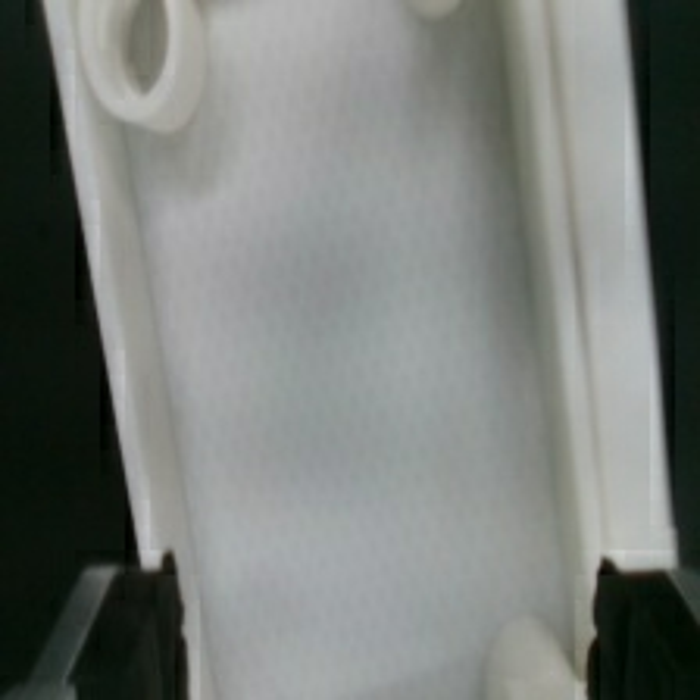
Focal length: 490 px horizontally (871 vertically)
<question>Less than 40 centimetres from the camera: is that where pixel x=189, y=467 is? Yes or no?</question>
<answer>yes</answer>
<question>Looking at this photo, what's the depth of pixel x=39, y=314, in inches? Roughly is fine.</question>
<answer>about 8 inches</answer>
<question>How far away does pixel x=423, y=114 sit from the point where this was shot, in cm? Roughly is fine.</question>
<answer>about 18 centimetres</answer>
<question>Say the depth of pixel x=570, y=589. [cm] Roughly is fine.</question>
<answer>about 18 centimetres</answer>
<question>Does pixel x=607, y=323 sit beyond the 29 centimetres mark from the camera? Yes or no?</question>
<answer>no</answer>
